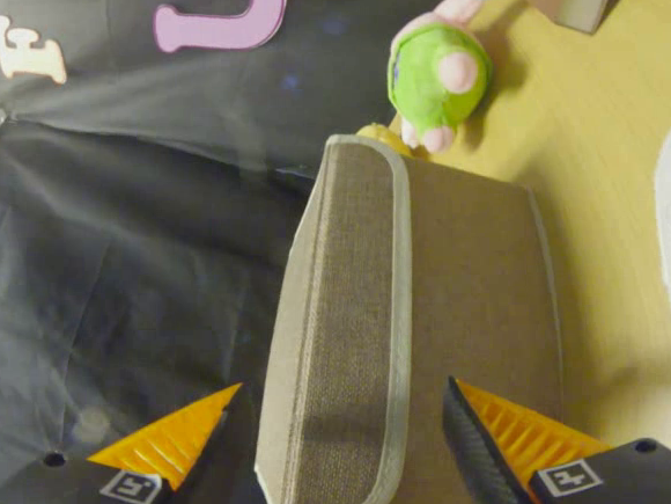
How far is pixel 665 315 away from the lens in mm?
153

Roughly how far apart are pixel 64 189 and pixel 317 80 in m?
0.800

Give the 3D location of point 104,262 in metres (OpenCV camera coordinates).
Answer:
(-0.594, 0.034, 0.850)

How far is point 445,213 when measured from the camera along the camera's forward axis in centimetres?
23.5

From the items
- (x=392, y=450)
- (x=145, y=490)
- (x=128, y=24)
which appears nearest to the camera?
(x=145, y=490)

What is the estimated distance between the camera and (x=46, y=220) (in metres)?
0.847

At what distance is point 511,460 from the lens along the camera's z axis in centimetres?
8.2

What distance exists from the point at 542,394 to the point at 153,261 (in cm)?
90.8

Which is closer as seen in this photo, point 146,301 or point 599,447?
point 599,447

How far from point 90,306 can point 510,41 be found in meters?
1.022

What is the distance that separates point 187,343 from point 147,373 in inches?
5.28

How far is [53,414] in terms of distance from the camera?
659 mm

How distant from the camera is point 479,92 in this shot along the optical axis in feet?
1.122

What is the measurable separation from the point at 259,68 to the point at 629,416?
3.026ft

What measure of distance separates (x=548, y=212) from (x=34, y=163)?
4.357ft

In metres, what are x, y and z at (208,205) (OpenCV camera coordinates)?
(-0.342, -0.141, 0.977)

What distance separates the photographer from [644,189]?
0.579ft

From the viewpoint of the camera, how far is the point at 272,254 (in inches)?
37.91

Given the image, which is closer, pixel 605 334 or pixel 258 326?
pixel 605 334

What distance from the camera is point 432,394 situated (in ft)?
0.574

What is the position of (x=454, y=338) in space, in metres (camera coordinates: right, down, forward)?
(0.064, 0.054, 0.194)

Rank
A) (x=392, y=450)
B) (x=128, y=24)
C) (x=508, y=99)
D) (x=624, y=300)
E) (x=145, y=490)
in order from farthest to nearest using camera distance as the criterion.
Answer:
(x=128, y=24) > (x=508, y=99) > (x=624, y=300) > (x=392, y=450) > (x=145, y=490)

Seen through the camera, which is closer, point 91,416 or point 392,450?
point 392,450
